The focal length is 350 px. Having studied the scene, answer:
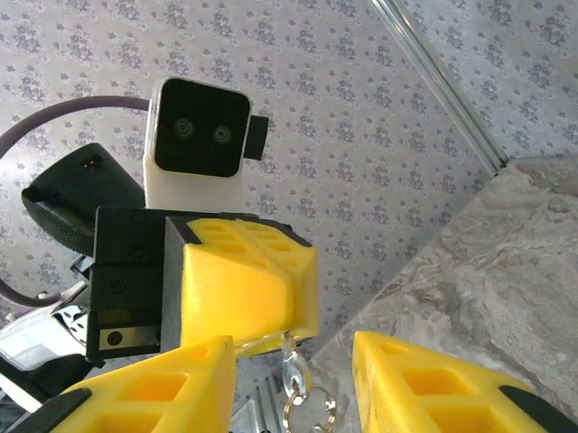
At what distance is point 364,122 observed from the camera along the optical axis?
2.466 ft

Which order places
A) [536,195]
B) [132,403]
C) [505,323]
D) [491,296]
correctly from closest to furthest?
[132,403]
[505,323]
[491,296]
[536,195]

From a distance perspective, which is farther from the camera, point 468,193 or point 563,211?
point 468,193

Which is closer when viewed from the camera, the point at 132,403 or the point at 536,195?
the point at 132,403

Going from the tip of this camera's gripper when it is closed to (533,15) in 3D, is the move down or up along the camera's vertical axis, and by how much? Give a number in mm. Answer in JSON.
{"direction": "up", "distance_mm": 332}

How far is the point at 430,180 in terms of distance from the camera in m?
0.80

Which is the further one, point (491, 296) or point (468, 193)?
point (468, 193)

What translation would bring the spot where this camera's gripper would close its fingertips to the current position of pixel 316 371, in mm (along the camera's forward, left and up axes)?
(592, -49, -268)

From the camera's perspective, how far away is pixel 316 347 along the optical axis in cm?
79.3

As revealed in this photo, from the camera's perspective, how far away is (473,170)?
2.683ft

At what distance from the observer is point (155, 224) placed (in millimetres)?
155

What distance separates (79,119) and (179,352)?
68.8 centimetres

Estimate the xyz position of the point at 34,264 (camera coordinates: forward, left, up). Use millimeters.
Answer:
(638, 468, -89)

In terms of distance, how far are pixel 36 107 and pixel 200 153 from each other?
0.63 meters

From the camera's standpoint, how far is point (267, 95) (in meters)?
0.70

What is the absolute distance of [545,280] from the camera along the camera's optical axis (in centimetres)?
48.2

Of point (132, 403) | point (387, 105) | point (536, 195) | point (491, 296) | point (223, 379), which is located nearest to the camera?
point (132, 403)

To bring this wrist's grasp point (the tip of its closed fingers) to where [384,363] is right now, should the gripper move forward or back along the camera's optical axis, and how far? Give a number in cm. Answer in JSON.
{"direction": "back", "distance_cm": 2.1}

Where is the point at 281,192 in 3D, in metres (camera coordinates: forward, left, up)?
(0.734, 0.020, 0.049)

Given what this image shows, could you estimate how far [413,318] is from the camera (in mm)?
607

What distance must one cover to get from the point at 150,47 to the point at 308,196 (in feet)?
1.36

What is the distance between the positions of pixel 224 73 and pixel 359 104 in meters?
0.28

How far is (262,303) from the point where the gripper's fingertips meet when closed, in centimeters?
1.5

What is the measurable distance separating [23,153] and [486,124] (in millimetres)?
919

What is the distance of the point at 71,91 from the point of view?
2.062 ft

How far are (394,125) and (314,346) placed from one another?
0.52m

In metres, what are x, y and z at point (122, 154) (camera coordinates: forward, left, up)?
(0.653, 0.313, 0.114)
